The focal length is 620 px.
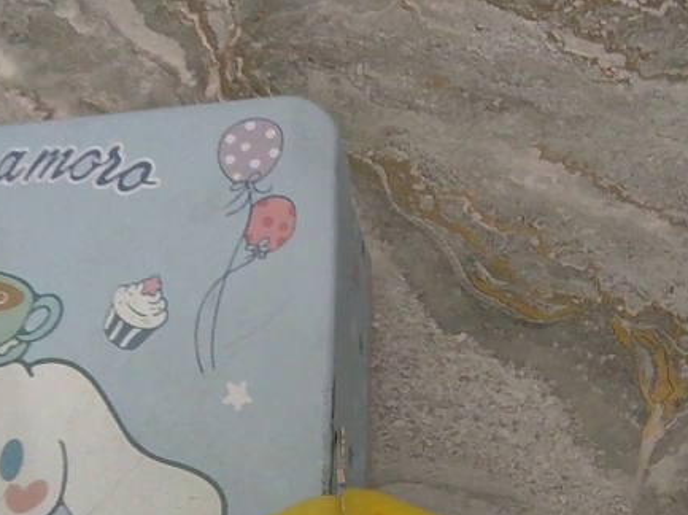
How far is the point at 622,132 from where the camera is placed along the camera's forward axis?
0.692 ft

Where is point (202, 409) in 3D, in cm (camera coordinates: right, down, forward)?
(-2.7, 2.9, 11.7)

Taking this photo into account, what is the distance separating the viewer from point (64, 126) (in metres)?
0.149

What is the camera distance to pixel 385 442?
0.603ft

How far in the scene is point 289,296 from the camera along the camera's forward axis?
0.121m

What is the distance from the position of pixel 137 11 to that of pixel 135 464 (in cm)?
22.1

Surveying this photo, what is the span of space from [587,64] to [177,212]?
0.534 feet

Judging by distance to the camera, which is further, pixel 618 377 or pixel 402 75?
pixel 402 75

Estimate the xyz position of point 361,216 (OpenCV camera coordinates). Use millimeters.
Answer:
(6, -14, 215)

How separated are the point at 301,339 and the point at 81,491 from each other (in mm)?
51

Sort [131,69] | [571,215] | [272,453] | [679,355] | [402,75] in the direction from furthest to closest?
1. [131,69]
2. [402,75]
3. [571,215]
4. [679,355]
5. [272,453]

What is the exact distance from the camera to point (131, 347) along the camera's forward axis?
0.408 feet

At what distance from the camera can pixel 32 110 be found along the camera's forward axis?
26.2 centimetres

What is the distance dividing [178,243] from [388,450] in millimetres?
93

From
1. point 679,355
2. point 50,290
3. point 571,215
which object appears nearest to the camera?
point 50,290

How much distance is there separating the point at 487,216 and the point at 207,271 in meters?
0.112

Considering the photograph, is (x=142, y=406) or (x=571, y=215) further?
(x=571, y=215)

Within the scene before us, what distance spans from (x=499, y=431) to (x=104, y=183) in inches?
5.00

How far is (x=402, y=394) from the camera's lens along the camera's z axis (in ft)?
0.620

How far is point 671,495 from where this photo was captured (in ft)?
0.544

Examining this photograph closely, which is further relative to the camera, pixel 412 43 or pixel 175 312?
pixel 412 43

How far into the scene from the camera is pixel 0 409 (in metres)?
0.125

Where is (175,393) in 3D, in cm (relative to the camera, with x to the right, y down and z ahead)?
(-3.3, 2.6, 11.9)
